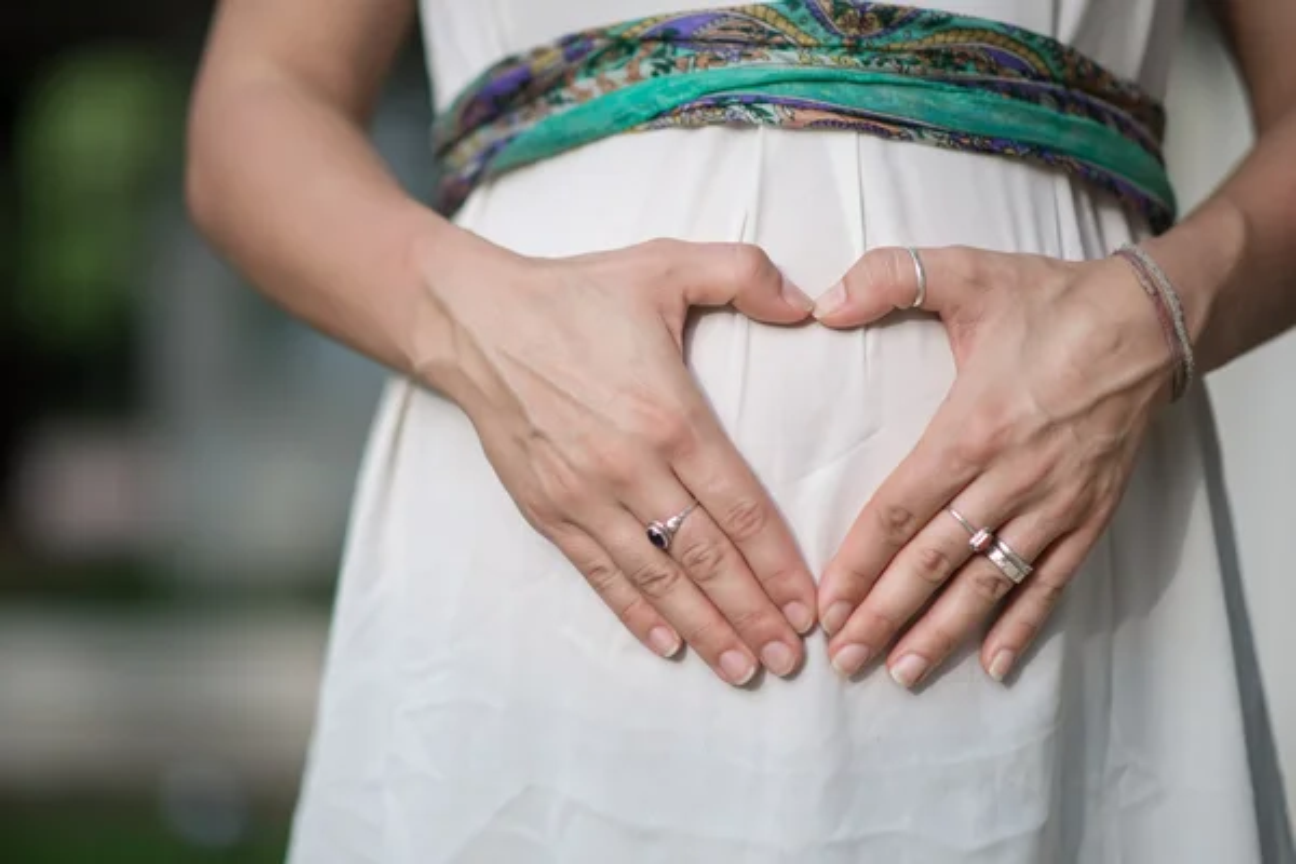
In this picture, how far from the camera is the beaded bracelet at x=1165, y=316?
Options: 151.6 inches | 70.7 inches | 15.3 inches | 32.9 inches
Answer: 32.9 inches
